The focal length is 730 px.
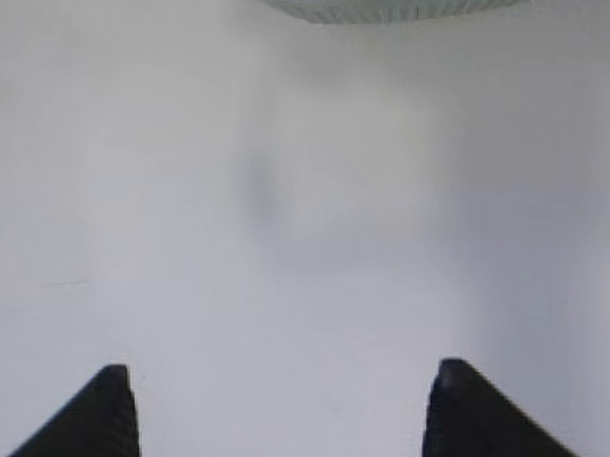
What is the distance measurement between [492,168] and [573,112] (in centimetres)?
4.2

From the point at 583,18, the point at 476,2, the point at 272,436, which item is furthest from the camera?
the point at 272,436

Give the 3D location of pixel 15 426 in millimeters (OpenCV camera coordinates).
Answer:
(-151, 104, 382)

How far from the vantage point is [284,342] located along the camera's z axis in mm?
359

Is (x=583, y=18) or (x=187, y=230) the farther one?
(x=187, y=230)

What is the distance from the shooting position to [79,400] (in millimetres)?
102

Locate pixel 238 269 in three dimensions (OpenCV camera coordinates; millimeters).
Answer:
(-33, 20, 361)

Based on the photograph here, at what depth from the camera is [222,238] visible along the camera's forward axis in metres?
0.361

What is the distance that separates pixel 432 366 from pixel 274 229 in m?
0.100

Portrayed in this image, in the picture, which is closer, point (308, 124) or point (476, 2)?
point (476, 2)

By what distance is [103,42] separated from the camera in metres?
0.366

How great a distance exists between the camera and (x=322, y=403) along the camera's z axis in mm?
358

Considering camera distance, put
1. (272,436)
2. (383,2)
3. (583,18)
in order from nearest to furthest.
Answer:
(383,2) → (583,18) → (272,436)

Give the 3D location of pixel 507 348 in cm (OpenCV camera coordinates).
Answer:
(9.4, 5.6, 34.4)

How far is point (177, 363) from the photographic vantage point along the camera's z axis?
1.206 feet

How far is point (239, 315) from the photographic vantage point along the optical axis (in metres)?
0.362

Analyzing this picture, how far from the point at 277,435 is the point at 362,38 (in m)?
0.197

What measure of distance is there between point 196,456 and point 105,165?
6.06 inches

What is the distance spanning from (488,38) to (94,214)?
0.209 meters

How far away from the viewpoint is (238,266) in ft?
1.183

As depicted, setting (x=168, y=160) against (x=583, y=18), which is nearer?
(x=583, y=18)

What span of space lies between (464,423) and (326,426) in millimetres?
268

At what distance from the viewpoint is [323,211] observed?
0.353 m
